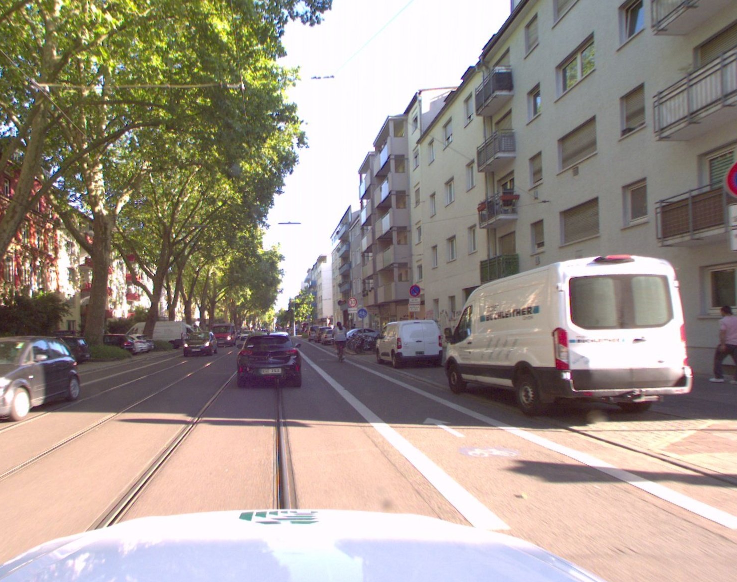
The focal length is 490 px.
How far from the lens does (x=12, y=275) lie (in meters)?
30.5

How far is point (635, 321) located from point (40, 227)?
46.1m

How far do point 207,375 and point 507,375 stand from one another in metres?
9.59

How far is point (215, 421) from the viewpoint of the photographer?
299 inches

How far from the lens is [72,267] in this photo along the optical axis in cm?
4676

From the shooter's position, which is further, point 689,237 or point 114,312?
point 114,312

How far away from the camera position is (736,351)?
39.7 feet

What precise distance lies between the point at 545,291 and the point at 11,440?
8423mm

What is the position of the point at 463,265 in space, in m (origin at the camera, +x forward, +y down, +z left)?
(28.68, -1.27, -4.95)

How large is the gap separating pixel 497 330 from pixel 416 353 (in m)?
8.86

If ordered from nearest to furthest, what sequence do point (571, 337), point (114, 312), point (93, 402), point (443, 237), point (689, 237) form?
point (571, 337)
point (93, 402)
point (689, 237)
point (443, 237)
point (114, 312)

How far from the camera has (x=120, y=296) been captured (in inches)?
2460

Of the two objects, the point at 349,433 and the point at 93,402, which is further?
the point at 93,402

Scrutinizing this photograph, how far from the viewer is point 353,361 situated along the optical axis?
22.7 meters

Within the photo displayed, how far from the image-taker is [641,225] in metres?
16.1

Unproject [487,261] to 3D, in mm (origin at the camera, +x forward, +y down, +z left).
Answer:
(24298, -1248, -5250)

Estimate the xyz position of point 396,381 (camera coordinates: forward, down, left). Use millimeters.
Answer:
(14120, 2564, -685)

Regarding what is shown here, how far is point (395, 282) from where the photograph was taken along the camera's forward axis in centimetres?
3850

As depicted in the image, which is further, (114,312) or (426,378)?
(114,312)

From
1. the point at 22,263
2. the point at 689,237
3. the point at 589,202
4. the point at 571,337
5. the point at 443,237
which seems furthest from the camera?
the point at 22,263

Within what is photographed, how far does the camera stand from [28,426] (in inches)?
276

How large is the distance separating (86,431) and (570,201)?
17.8 meters

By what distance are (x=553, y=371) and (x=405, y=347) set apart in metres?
10.6
